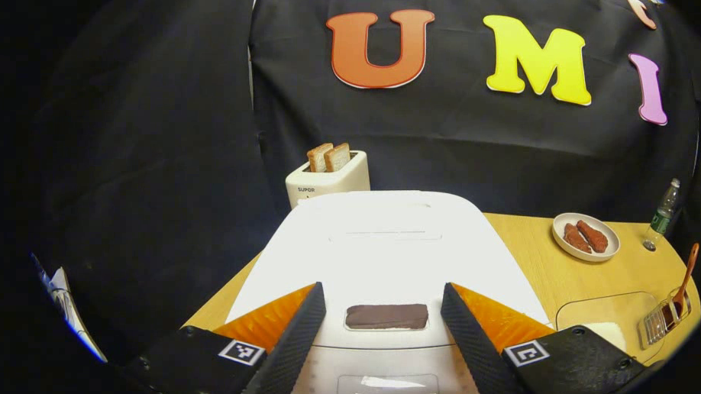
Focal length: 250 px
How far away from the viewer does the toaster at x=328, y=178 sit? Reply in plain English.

It's 447 mm away.

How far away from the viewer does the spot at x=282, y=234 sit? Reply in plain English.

It's 248 mm away.

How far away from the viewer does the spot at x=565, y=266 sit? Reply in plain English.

It's 316 mm away.

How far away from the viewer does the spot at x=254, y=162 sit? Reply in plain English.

It's 761 mm away.

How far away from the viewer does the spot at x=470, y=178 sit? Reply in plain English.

It's 623 mm away.

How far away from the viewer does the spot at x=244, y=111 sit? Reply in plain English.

It's 682 mm away.

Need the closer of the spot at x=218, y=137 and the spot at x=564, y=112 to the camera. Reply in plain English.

The spot at x=564, y=112, I think.

